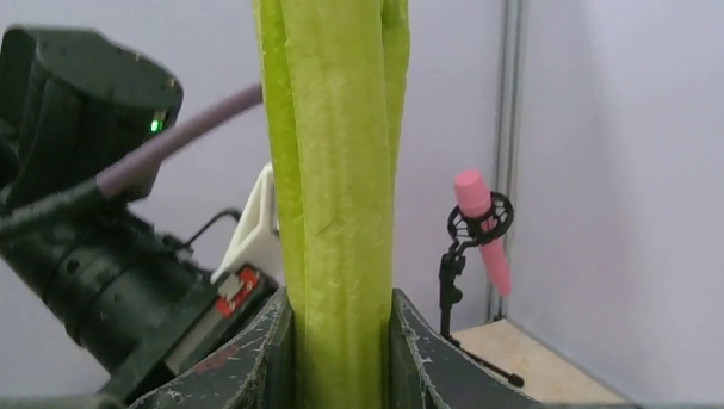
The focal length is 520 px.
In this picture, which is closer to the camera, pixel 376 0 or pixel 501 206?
pixel 376 0

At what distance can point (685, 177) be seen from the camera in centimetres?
62.2

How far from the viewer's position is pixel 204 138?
0.704 metres

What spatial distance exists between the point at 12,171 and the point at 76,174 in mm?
50

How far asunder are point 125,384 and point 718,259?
64.5 cm

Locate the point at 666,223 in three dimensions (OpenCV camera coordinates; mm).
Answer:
(385, 24, 650)

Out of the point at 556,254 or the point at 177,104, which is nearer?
the point at 177,104

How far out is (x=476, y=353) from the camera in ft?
2.702

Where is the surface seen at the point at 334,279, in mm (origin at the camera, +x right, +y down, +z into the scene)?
(-6, 16, 110)

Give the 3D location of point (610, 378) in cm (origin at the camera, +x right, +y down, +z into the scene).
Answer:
(36.9, 25.9, 75.2)

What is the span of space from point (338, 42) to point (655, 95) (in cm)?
66.8

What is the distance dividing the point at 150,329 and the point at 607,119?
2.247ft

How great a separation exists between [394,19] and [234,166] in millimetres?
647

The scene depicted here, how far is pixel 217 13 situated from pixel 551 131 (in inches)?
20.53

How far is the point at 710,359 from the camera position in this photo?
2.006 ft

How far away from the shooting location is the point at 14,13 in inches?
23.21

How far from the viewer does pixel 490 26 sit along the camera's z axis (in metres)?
0.847

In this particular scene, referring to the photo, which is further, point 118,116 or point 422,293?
point 422,293

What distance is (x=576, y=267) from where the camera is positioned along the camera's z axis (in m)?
0.797

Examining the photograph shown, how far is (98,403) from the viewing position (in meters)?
0.035

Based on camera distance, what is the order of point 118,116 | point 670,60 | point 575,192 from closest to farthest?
point 118,116 → point 670,60 → point 575,192

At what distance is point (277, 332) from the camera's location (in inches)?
4.19

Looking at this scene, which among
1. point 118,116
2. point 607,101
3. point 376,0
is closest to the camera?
point 376,0
